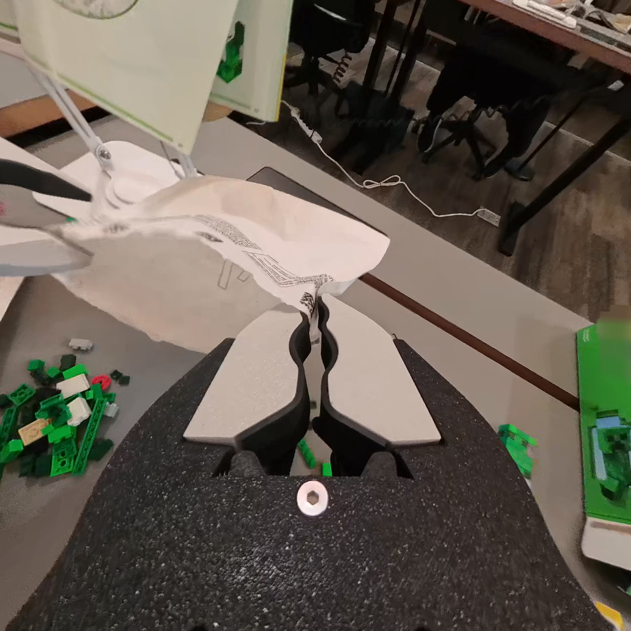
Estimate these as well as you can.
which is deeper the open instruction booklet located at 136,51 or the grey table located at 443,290 The grey table.
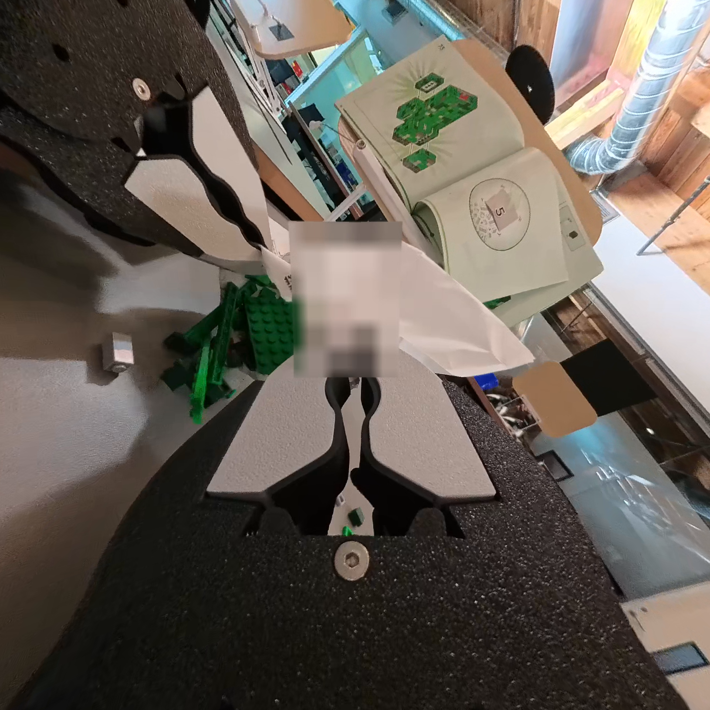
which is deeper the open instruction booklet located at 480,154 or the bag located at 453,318 The open instruction booklet.
